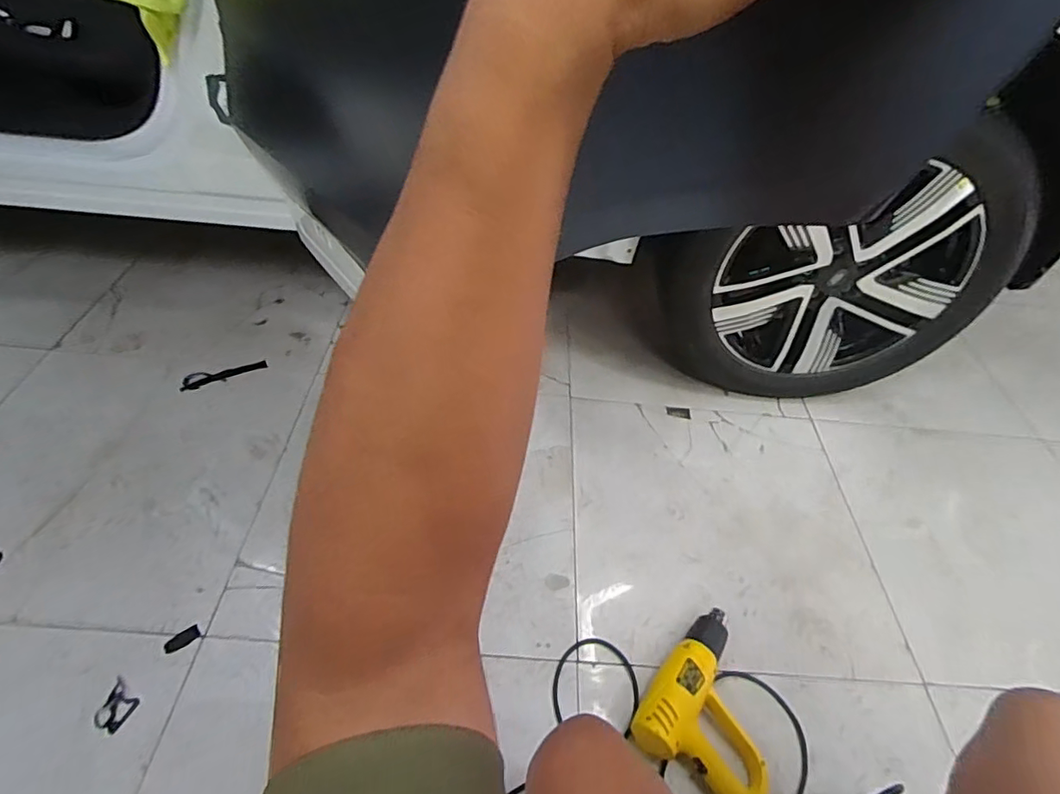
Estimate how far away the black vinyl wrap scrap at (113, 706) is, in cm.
81.3
